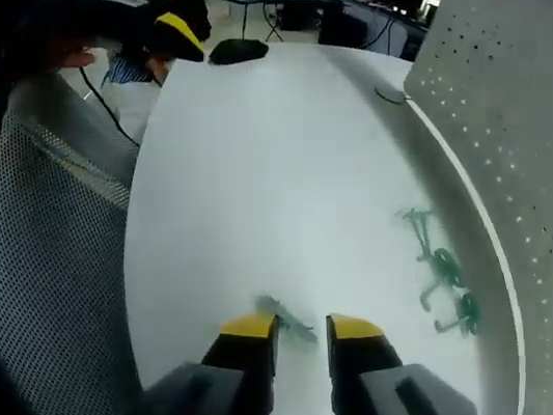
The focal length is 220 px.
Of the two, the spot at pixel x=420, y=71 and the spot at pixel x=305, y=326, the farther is the spot at pixel x=420, y=71.
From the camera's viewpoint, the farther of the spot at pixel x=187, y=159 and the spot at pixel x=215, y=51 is the spot at pixel x=215, y=51.
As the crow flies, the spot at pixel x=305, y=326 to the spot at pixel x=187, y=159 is 17.8 cm.
